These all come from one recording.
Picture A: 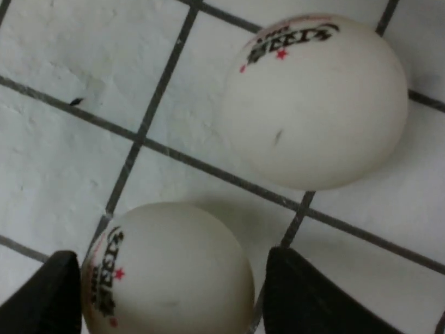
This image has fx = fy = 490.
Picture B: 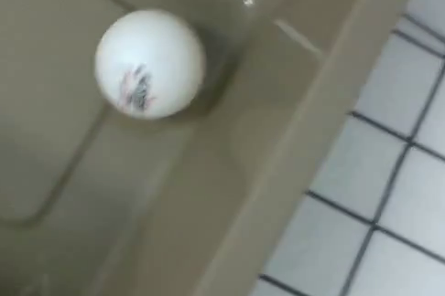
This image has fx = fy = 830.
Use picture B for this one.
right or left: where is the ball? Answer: left
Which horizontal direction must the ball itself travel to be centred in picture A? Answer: left
